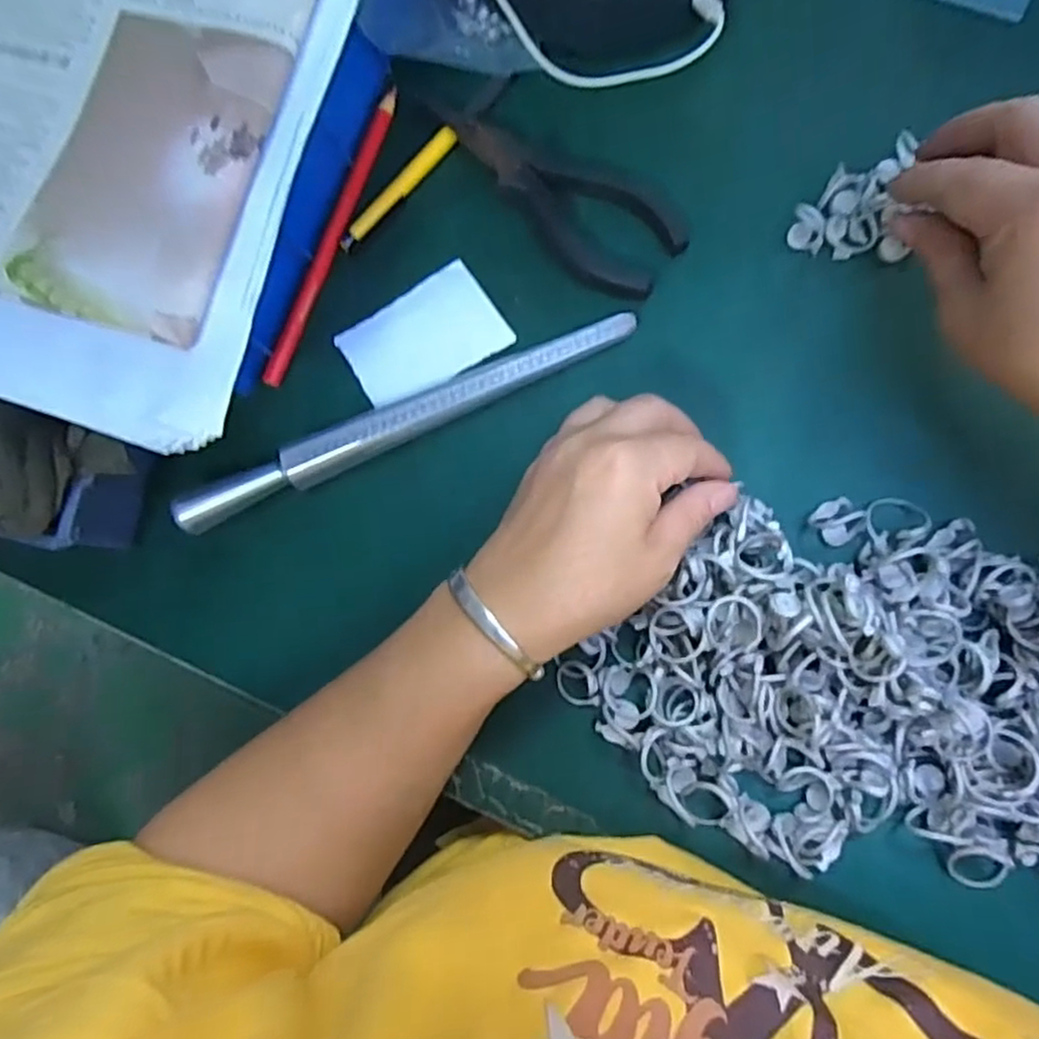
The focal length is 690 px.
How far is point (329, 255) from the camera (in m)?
0.35
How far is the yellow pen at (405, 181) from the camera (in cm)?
35.5
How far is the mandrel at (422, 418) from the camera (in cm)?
33.6
